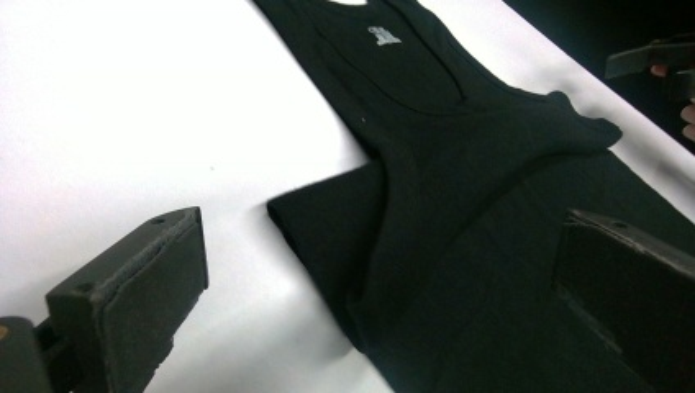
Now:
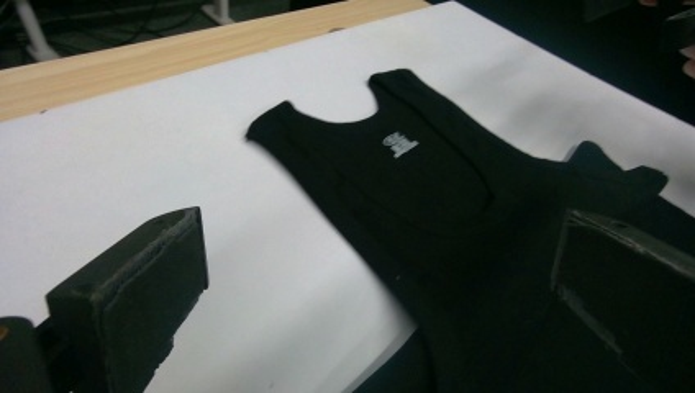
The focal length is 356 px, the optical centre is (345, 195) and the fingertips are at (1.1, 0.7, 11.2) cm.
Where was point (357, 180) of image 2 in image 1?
[336, 45]
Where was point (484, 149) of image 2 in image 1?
[462, 65]
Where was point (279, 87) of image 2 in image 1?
out of view
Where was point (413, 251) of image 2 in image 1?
[382, 111]
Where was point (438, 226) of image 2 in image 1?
[409, 103]
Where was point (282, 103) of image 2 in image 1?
out of view
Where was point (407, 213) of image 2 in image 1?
[381, 85]
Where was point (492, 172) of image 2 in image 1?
[467, 83]
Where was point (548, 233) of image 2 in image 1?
[509, 138]
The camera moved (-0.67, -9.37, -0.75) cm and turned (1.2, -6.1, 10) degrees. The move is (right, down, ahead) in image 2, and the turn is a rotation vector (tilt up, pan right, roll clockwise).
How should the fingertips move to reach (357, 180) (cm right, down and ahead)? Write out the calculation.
In image 1: (336, 45)
Lens distortion: small
Without the rotation = (336, 45) rotated by (-1.2, 6.1, -10) degrees = (349, 54)
Shift in y = 54 − 180 = -126 px
Pixels from centre = 54 − 195 = -141 px
Depth = (focal length × move down − pixels from centre × move ahead) ÷ shift = (356 × (-9.37) − (-141) × (-0.75)) ÷ (-126) = (-3335.72 − 105.75) ÷ (-126) = -3441.47 ÷ (-126) = 27.3 cm
Right of the camera = (x − centre x) × depth ÷ focal length = (357 − 345) × 27.3 ÷ 356 = 0.9 cm
Down from the camera = (y − centre y) × depth ÷ focal length = (180 − 195) × 27.3 ÷ 356 = -1.2 cm
From the fingertips = (right, down, depth) − fingertips = (0.9, -1.2, 27.3) − (1.1, 0.7, 11.2) = (-0.2, -1.9, 16.1) cm
Between the fingers? no
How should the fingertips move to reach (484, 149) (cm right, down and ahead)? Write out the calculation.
In image 1: (462, 65)
Lens distortion: small
Without the rotation = (462, 65) rotated by (-1.2, 6.1, -10) degrees = (479, 46)
Shift in y = 46 − 149 = -103 px
Pixels from centre = 46 − 195 = -149 px
Depth = (focal length × move down − pixels from centre × move ahead) ÷ shift = (356 × (-9.37) − (-149) × (-0.75)) ÷ (-103) = (-3335.72 − 111.75) ÷ (-103) = -3447.47 ÷ (-103) = 33.5 cm
Right of the camera = (x − centre x) × depth ÷ focal length = (484 − 345) × 33.5 ÷ 356 = 13.1 cm
Down from the camera = (y − centre y) × depth ÷ focal length = (149 − 195) × 33.5 ÷ 356 = -4.3 cm
From the fingertips = (right, down, depth) − fingertips = (13.1, -4.3, 33.5) − (1.1, 0.7, 11.2) = (12.0, -5.0, 22.3) cm
Between the fingers? no
